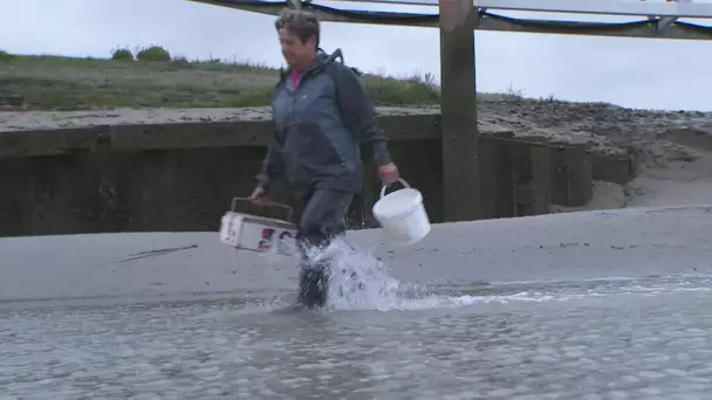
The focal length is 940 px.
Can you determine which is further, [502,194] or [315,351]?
[502,194]

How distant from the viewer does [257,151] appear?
995 cm

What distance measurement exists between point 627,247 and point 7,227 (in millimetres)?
6148

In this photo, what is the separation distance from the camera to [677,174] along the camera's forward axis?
11.9 m

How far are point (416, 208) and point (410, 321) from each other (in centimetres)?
71

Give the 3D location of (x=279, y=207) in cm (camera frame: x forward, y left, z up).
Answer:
(549, 45, -4)

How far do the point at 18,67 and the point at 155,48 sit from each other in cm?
670

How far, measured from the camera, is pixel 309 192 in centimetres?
492

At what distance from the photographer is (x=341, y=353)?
3.36 meters

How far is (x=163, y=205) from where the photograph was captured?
9852mm

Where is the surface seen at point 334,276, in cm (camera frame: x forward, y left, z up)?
(489, 11, -40)

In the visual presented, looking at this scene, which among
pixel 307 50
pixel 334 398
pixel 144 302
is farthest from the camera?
pixel 144 302

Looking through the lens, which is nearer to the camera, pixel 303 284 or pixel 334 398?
pixel 334 398

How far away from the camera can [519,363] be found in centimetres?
306

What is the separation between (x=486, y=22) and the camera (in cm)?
1123

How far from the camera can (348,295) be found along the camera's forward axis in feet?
16.6

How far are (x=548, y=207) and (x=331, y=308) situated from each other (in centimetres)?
584

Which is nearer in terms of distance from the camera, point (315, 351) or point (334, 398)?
point (334, 398)

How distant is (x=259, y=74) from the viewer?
18.3m

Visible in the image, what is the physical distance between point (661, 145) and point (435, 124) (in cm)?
440

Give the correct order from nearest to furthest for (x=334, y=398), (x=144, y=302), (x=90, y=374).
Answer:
(x=334, y=398) < (x=90, y=374) < (x=144, y=302)

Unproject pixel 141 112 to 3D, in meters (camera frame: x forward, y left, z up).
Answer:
(10.90, 2.48, 1.01)

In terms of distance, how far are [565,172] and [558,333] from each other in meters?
7.14
